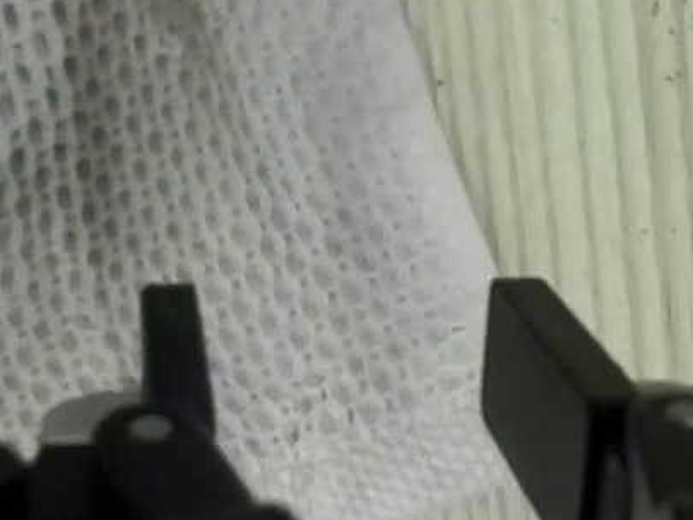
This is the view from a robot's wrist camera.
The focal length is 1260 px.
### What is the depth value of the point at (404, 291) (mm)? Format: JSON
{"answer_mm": 230}

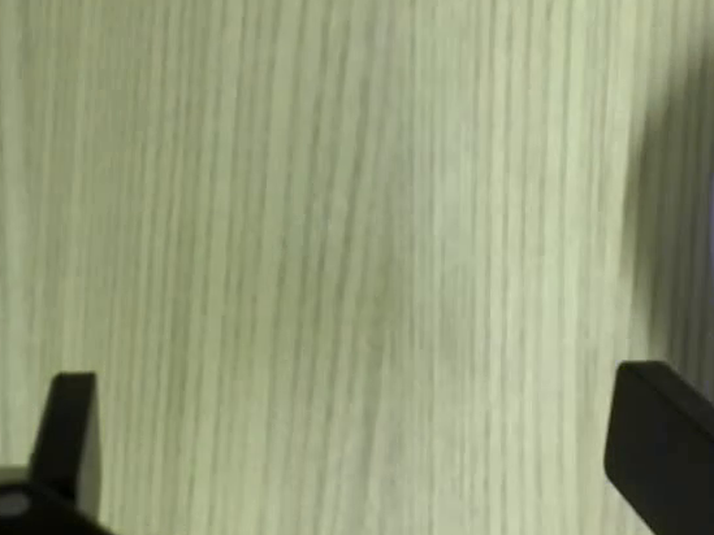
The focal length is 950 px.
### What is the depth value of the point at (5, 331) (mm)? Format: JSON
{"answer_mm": 229}

